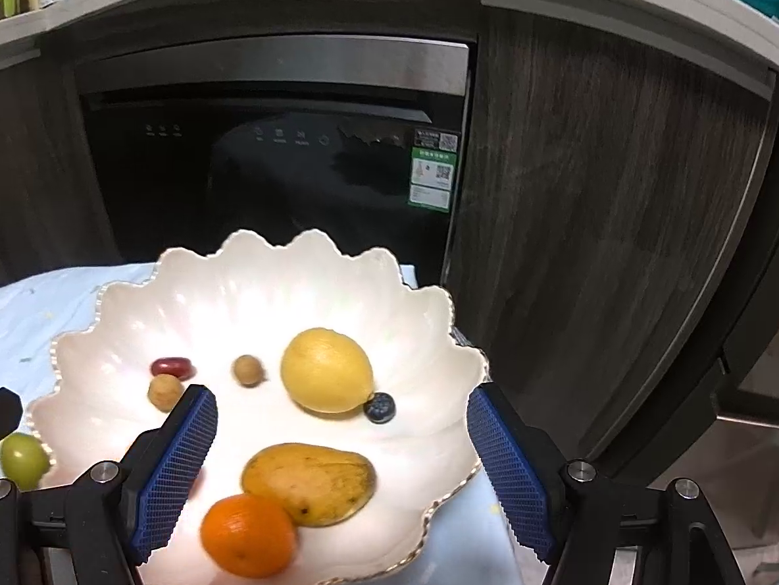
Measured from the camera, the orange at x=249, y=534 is 15.8 cm away.
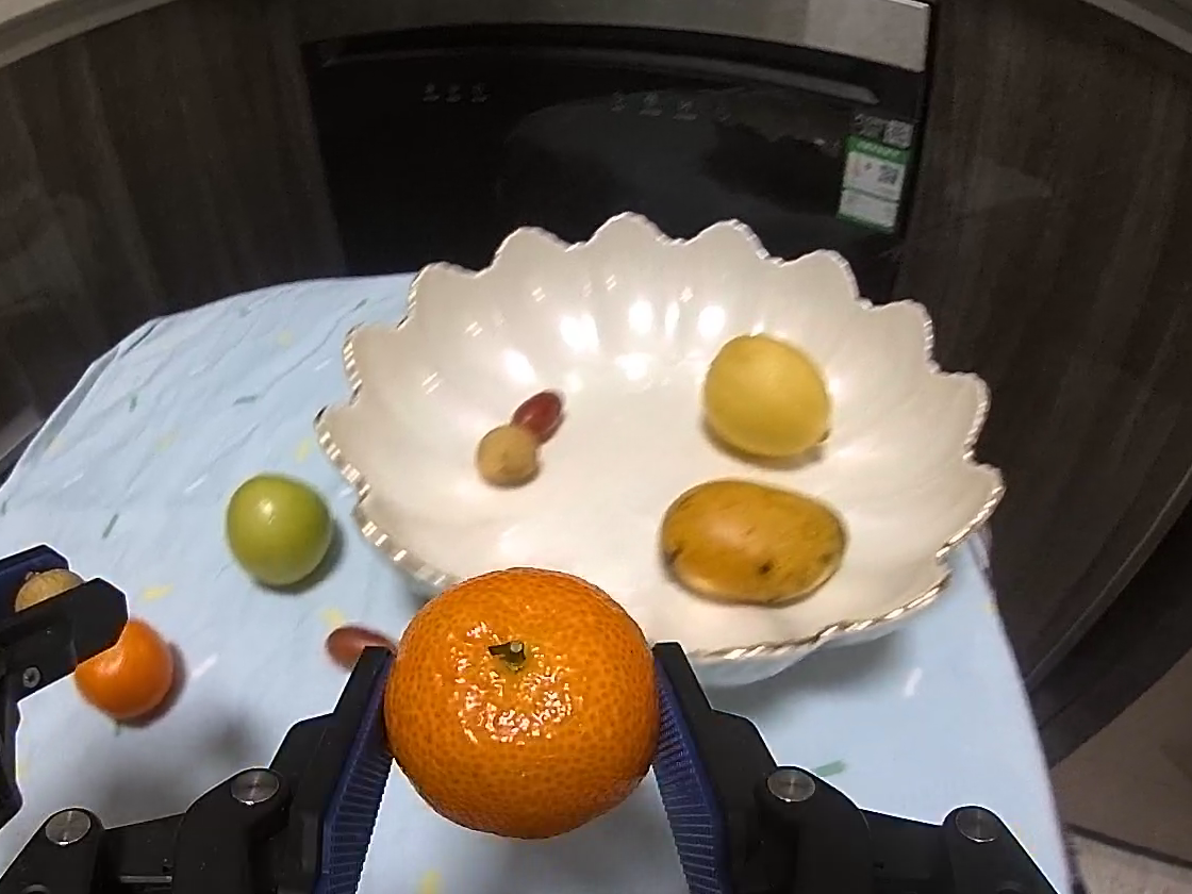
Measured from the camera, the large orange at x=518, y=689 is 9.0 cm away.
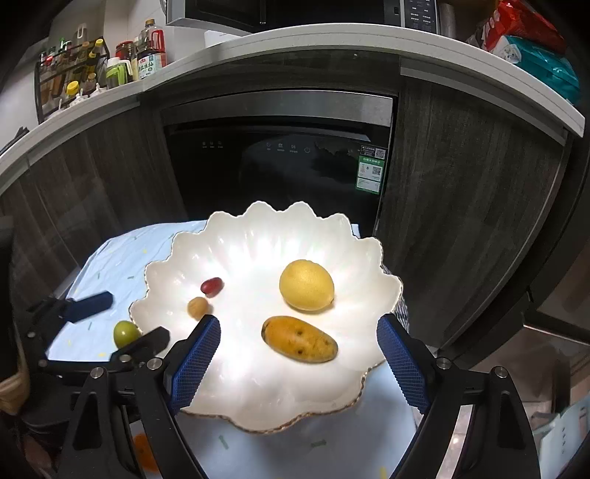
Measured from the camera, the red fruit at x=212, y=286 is 27.0 cm away.
